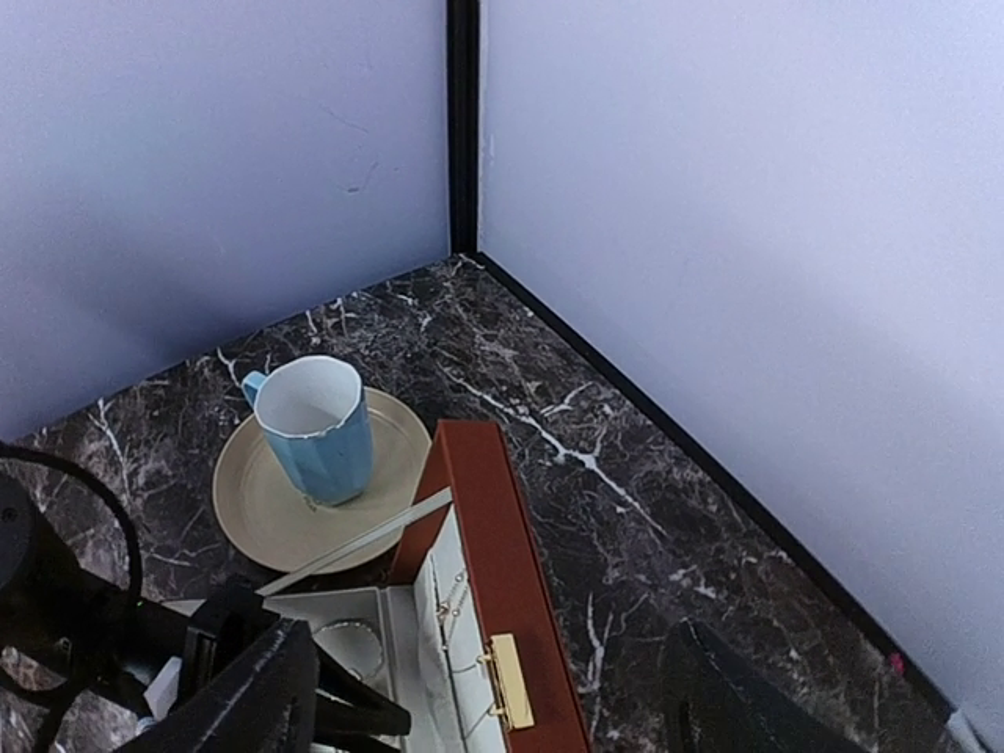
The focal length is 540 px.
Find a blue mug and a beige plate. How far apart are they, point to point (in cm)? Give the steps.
Blue mug: at (308, 403), depth ≈ 42.8 cm
Beige plate: at (262, 513), depth ≈ 43.1 cm
Difference in the image plane ≈ 10.8 cm
Depth difference = 43.1 − 42.8 = 0.3 cm
Straight-line distance = √(difference in the image plane² + depth difference²) = √(10.8² + 0.3²) = 10.8 cm
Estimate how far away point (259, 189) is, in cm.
55.4
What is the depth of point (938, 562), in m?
0.301
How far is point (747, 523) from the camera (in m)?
0.438
